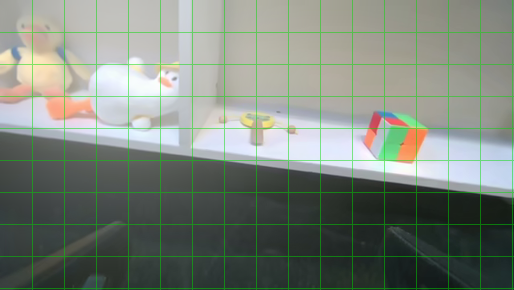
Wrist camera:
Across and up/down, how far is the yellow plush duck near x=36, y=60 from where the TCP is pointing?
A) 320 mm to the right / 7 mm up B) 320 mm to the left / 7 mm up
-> B)
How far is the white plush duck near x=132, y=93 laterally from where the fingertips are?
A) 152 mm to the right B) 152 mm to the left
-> B)
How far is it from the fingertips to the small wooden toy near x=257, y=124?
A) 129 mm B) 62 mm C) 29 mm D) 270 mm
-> D)
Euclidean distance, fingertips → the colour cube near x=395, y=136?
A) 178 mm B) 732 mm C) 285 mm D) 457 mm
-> C)
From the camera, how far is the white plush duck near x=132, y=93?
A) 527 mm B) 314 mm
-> B)
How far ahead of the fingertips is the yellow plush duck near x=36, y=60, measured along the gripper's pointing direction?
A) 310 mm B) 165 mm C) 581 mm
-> A)
